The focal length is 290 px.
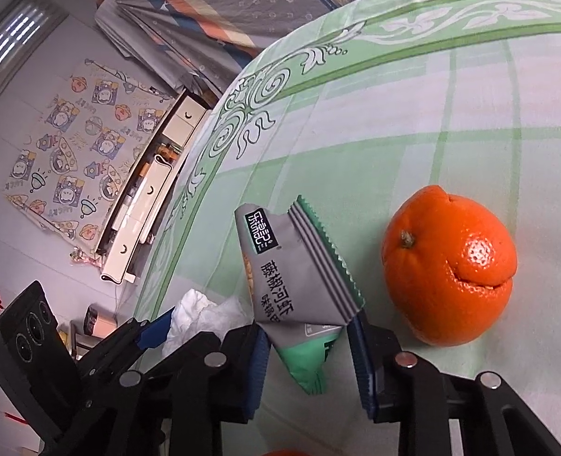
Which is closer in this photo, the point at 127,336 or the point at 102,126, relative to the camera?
the point at 127,336

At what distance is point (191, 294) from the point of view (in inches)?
8.32

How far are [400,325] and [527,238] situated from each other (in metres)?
0.070

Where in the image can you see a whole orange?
(450, 265)

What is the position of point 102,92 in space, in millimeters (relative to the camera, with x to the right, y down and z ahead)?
(-1761, -1294, 2168)

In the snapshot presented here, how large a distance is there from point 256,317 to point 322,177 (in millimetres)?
124

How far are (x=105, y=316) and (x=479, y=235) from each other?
2907 mm

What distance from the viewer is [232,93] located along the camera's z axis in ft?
1.430

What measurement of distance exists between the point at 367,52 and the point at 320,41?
0.346 feet

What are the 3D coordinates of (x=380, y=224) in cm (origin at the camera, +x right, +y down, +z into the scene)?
(5.3, -0.2, 14.7)

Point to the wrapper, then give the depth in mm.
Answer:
[298,274], 97 mm

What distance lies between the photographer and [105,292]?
236.6cm

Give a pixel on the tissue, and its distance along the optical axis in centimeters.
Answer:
[204, 316], 17.2 centimeters

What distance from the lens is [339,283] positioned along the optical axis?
89 mm

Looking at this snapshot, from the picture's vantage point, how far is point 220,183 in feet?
1.027

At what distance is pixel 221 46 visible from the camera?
6.234 ft

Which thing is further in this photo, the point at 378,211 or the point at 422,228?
the point at 378,211

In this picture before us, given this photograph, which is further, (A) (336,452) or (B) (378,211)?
(B) (378,211)

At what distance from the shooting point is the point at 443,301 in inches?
3.21

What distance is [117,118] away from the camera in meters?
2.305
